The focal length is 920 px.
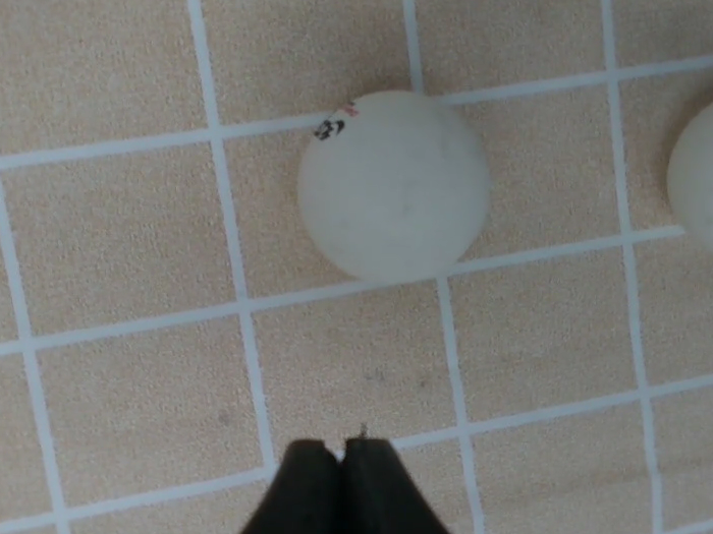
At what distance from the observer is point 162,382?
0.664 ft

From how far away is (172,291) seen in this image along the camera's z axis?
201mm

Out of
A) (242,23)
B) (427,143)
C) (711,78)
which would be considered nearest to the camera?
(427,143)

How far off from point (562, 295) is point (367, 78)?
70mm

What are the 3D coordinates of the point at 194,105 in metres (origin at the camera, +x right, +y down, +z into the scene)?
(-0.035, -0.035, 0.198)

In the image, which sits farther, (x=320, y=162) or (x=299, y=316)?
(x=299, y=316)

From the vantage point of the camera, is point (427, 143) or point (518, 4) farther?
point (518, 4)

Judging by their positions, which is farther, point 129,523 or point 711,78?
point 711,78

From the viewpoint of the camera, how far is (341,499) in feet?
0.32

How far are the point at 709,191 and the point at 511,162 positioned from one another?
4.3 centimetres

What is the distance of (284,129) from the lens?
0.667ft

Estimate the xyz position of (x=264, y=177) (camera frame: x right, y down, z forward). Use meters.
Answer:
(-0.020, -0.020, 0.203)

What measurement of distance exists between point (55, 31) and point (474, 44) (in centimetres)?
9.2

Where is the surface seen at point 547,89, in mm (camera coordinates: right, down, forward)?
(44, -41, 217)

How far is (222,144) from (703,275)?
0.402 ft

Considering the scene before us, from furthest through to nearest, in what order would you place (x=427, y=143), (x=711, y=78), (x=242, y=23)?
1. (x=711, y=78)
2. (x=242, y=23)
3. (x=427, y=143)

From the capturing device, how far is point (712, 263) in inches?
9.13

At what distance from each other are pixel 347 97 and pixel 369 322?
0.05 meters

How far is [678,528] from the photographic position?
23.8 cm

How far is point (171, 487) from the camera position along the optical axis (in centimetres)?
20.5

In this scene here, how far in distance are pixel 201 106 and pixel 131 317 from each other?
49mm

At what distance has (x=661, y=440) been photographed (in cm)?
23.4

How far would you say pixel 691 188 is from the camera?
205mm
